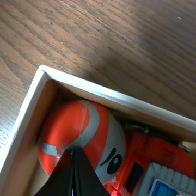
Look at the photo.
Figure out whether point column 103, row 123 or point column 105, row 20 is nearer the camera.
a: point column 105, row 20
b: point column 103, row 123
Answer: b
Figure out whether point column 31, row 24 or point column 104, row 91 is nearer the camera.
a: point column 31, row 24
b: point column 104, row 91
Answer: b
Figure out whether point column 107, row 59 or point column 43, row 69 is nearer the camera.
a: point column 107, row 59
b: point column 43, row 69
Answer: b
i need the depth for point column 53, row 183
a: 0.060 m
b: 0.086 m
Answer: a
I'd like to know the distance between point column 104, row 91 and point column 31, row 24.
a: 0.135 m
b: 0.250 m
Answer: a
